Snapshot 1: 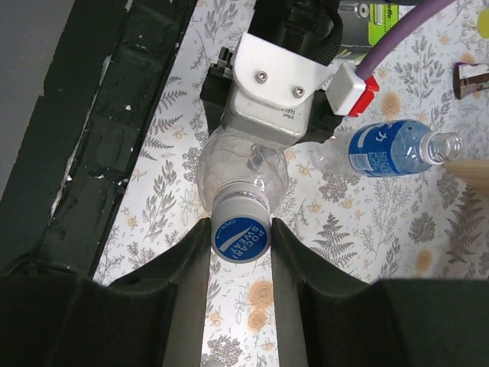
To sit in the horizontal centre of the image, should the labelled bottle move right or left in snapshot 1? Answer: left
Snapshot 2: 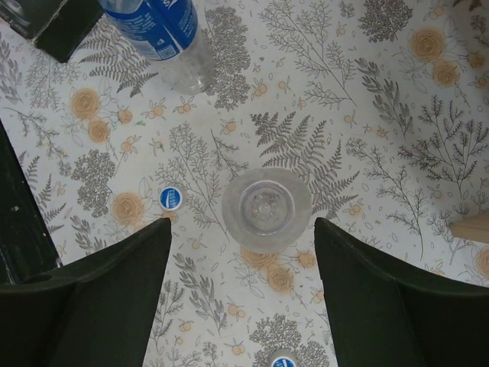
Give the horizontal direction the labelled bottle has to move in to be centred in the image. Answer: right
